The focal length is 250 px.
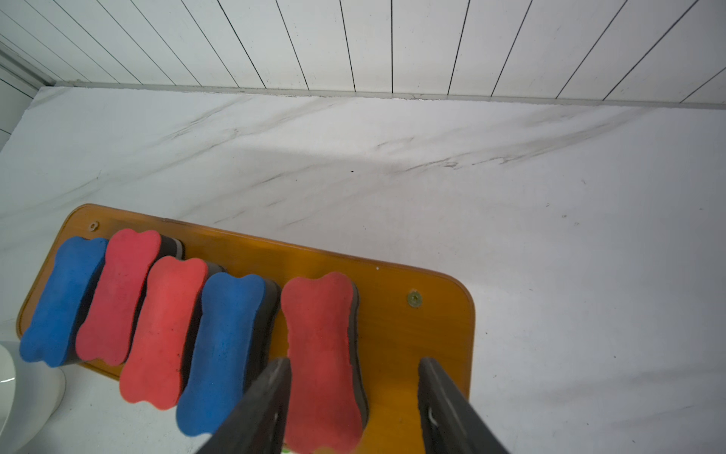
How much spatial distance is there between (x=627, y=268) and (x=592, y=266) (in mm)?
30

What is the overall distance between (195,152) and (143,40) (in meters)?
0.18

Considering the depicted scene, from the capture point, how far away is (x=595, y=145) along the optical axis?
11.64 inches

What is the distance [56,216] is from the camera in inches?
15.87

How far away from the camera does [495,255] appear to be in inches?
10.85

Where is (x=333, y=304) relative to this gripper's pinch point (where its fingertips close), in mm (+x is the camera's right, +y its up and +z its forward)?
(-10, 16, 27)

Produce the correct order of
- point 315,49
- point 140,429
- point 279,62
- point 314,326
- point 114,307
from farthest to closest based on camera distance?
point 279,62
point 315,49
point 140,429
point 114,307
point 314,326

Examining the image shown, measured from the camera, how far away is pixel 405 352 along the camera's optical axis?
0.431 ft

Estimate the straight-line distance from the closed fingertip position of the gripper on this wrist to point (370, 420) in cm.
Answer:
4.9

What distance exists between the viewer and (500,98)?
0.34 meters

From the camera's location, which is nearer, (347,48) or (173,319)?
(173,319)

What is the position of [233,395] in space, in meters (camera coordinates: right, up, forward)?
(-0.056, -0.074, 0.119)

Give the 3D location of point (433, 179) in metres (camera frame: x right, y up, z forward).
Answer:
(0.100, 0.055, 0.316)

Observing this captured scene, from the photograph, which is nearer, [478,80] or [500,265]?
[500,265]

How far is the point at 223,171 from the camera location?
37.5 cm

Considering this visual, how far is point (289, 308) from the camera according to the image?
0.12 m

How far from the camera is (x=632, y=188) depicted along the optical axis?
0.27 metres

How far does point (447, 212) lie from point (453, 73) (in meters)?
0.18

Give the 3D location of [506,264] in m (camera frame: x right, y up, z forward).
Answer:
(0.164, -0.037, 0.271)

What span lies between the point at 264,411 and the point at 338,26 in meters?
0.38

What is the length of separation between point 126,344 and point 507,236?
329 mm

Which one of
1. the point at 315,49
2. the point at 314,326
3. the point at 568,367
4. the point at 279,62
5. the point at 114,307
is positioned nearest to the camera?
the point at 314,326

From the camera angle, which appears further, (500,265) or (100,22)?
(100,22)

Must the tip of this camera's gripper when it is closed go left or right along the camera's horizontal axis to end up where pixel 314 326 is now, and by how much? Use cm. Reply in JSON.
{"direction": "left", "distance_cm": 1.9}

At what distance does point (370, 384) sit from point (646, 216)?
33.5cm

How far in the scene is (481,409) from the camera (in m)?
0.24

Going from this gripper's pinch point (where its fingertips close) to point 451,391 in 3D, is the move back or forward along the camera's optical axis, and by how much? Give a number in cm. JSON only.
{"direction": "back", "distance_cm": 2.0}
